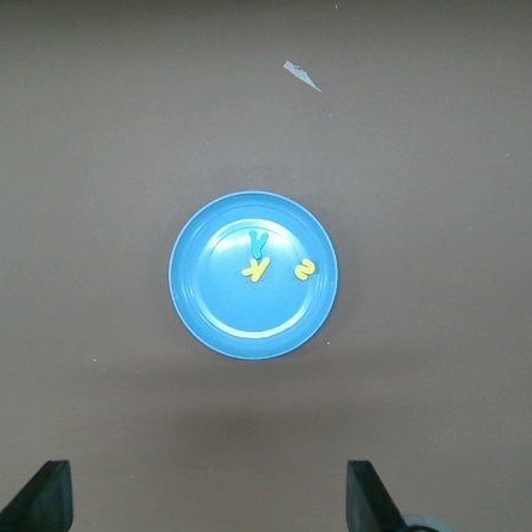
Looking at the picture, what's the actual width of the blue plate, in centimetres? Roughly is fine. Approx. 20cm.
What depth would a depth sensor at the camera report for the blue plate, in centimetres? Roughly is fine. Approx. 56cm.
